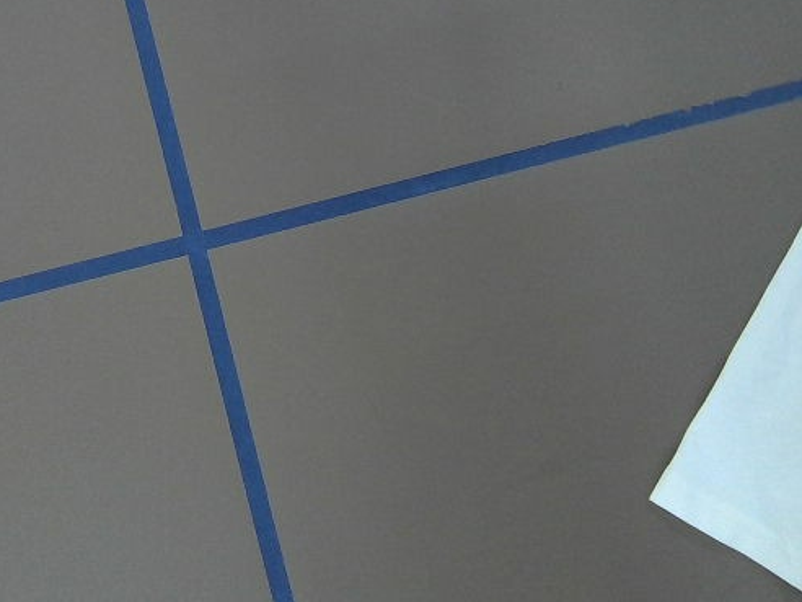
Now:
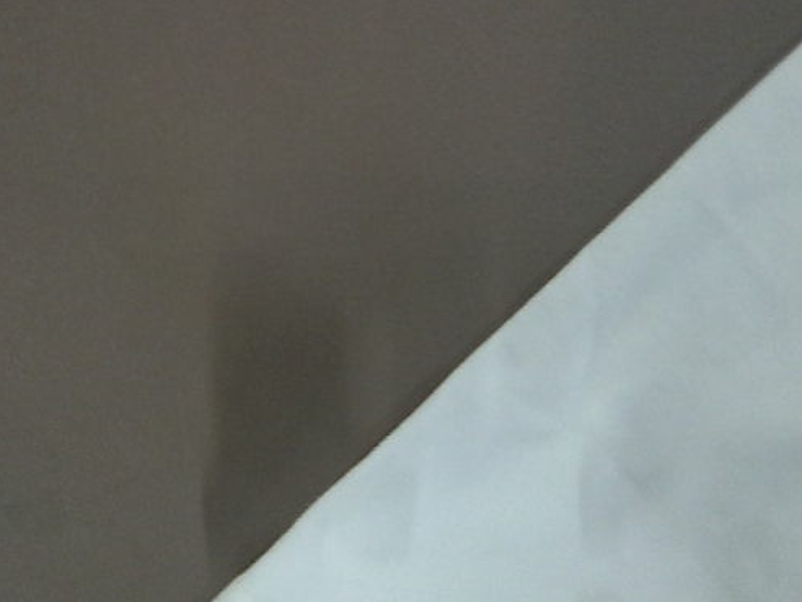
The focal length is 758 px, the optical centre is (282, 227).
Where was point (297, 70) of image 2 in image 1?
[612, 250]
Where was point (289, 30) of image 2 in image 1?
[604, 235]
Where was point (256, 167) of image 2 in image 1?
[608, 291]
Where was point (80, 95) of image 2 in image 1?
[534, 284]
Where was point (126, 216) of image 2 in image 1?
[564, 325]
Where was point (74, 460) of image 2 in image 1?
[573, 429]
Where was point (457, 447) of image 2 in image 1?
[724, 382]
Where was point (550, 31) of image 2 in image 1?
[704, 204]
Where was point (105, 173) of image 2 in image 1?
[551, 311]
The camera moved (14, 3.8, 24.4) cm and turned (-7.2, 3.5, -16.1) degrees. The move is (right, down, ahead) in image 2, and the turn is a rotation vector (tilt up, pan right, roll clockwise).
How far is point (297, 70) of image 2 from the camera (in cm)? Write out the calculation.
Match in image 1: (612, 250)
Lens distortion: small
Corrected for the turn = (612, 250) rotated by (7.2, -3.5, 16.1) degrees = (552, 238)
Shift in x = 552 - 297 = 255 px
Pixels from centre = 552 - 282 = 270 px
Depth = (focal length × move right - pixels from centre × move ahead) / shift = (758 × 14 - 270 × 24.4) / 255 = (10612 - 6588) / 255 = 4024 / 255 = 15.8 cm
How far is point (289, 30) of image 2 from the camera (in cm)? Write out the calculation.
Match in image 1: (604, 235)
Lens distortion: small
Corrected for the turn = (604, 235) rotated by (7.2, -3.5, 16.1) degrees = (550, 222)
Shift in x = 550 - 289 = 261 px
Pixels from centre = 550 - 282 = 268 px
Depth = (focal length × move right - pixels from centre × move ahead) / shift = (758 × 14 - 268 × 24.4) / 261 = (10612 - 6539.2) / 261 = 4072.8 / 261 = 15.6 cm
